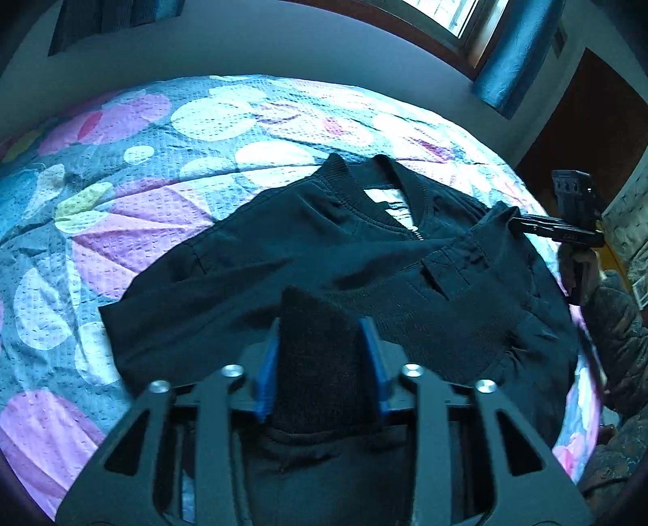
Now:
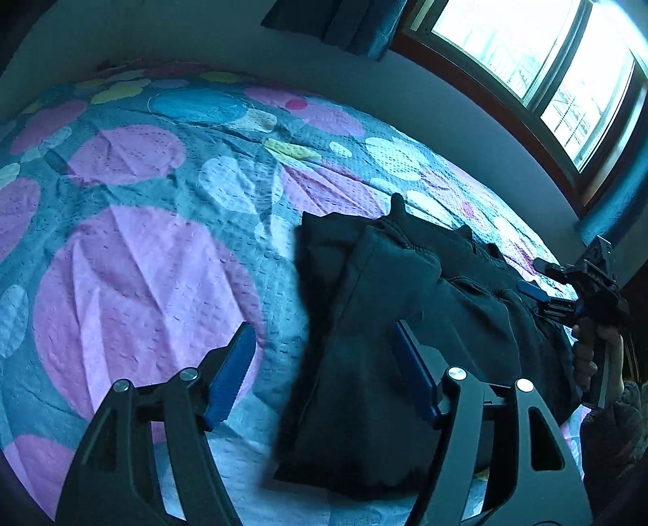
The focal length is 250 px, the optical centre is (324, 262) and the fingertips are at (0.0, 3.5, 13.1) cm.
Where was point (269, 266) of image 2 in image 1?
[105, 404]
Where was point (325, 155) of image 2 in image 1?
[118, 179]
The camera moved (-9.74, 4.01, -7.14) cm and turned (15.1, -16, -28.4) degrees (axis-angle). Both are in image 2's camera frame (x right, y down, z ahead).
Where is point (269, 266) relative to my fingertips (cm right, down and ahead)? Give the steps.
Match in image 1: (105, 404)
Lens distortion: too large to triangulate
Depth by eye ≈ 18.0 cm
Right of the camera = (x − centre x) × depth / focal length = (269 − 324) × 18.0 / 250 = -4.0 cm
Down from the camera = (y − centre y) × depth / focal length = (266 − 262) × 18.0 / 250 = 0.3 cm
Offset = (right, down, depth) − fingertips = (-4.0, 0.3, 18.0) − (0.0, 3.5, 13.1) = (-4.0, -3.2, 4.9) cm
Between the fingers? no
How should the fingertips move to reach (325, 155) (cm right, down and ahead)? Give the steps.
Match in image 1: (118, 179)
Lens distortion: too large to triangulate
Depth by eye ≈ 31.8 cm
Right of the camera ≈ 0.1 cm
Down from the camera ≈ -14.5 cm
Offset = (right, down, depth) − fingertips = (0.1, -14.5, 31.8) − (0.0, 3.5, 13.1) = (0.1, -18.0, 18.7) cm
Between the fingers? no
